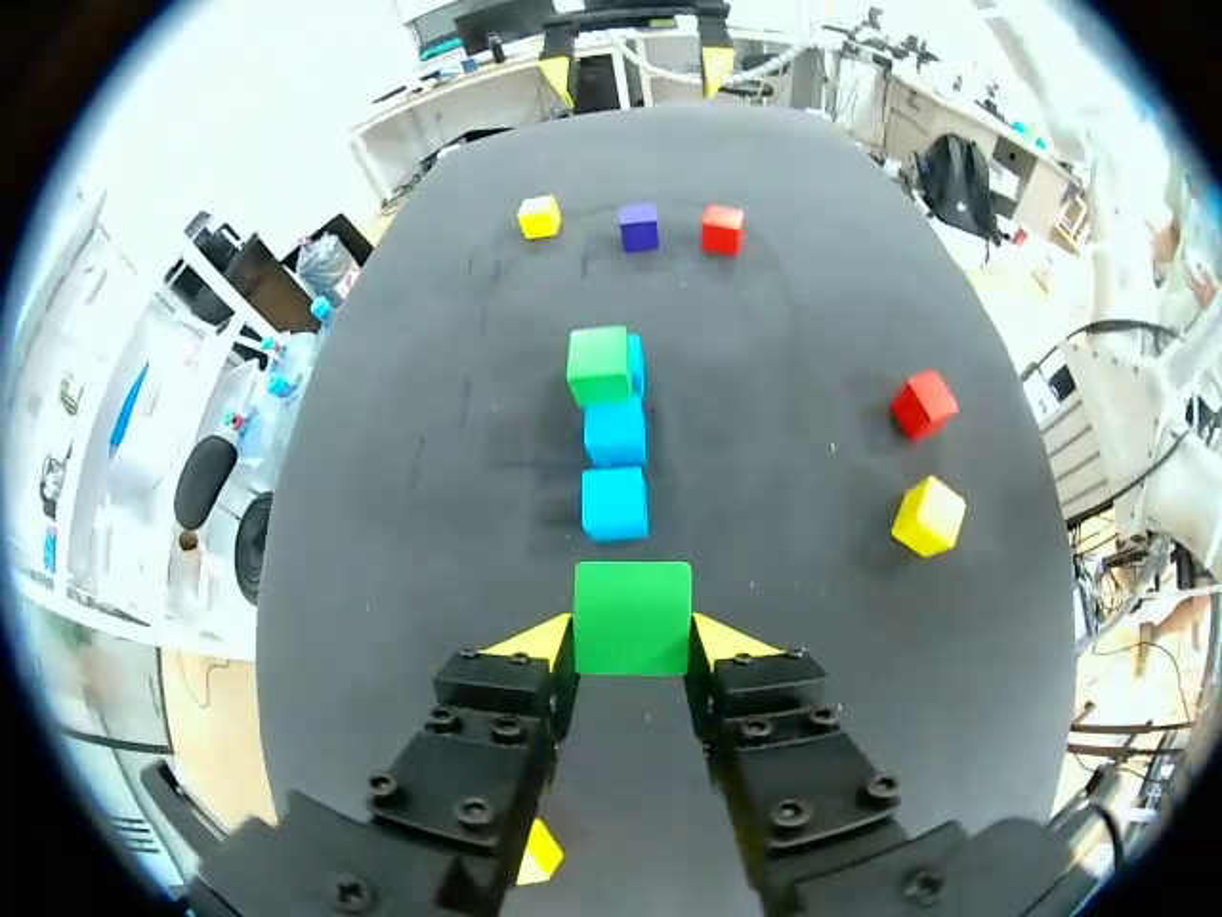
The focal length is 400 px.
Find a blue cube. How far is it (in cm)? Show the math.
Pixel: (613, 491)
Edges: (583, 505), (646, 505)
Apparent span = 646 − 583 = 63 px
True span ≈ 3.1 cm
Depth = focal length × true span ÷ apparent span = 400 × 3.1 ÷ 63 = 19.7 cm
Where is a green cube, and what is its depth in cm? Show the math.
Pixel: (631, 602)
Edges: (573, 618), (690, 618)
Apparent span = 690 − 573 = 117 px
True span ≈ 2.9 cm
Depth = focal length × true span ÷ apparent span = 400 × 2.9 ÷ 117 = 9.9 cm
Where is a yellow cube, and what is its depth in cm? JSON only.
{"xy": [927, 526], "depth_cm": 16.8}
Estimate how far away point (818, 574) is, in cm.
19.6
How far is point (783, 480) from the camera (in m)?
0.219
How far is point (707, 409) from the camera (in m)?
0.242
